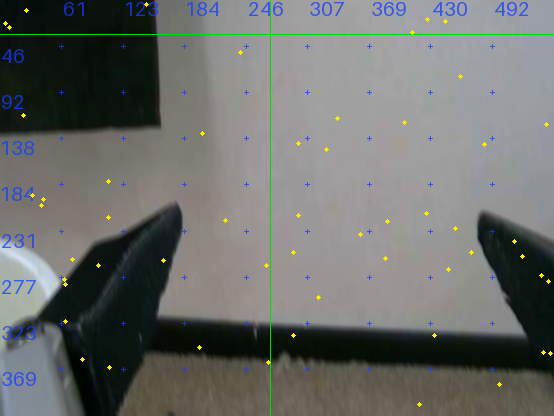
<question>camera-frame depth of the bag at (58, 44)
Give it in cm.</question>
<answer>Roughly 27.1 cm</answer>
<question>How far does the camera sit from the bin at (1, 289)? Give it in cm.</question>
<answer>Roughly 27.7 cm</answer>
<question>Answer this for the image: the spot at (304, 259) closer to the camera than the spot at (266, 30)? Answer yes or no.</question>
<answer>No</answer>
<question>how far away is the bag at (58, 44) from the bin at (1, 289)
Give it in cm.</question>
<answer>Roughly 15.7 cm</answer>
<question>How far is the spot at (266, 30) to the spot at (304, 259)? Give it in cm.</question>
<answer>Roughly 23.6 cm</answer>
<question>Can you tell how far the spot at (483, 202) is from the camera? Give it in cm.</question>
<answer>Roughly 43.2 cm</answer>
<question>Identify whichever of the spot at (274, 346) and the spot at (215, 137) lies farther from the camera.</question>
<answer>The spot at (274, 346)</answer>
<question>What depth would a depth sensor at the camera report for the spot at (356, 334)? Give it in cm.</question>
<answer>Roughly 51.6 cm</answer>
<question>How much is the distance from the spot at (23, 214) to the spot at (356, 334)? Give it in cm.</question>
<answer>Roughly 49.9 cm</answer>
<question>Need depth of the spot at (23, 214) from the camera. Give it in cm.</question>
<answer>Roughly 46.8 cm</answer>
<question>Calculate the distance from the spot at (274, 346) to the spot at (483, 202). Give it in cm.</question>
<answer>Roughly 34.1 cm</answer>
